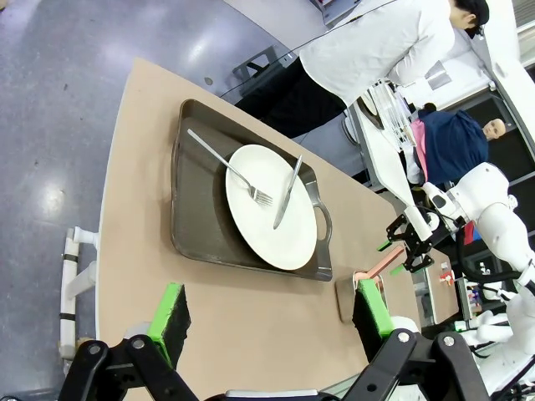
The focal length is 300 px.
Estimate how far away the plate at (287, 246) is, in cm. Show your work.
Physical size ≈ 25.2 cm
Edge pixels: (243, 146), (299, 268)
Apparent size = sqrt((299 - 243)^2 + (268 - 146)^2) = 134 px
Distance = focal length * physical size / apparent size = 300 * 25.2 / 134 = 56.4 cm
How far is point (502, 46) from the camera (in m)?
2.883
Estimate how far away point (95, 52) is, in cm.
132.7
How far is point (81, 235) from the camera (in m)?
0.981
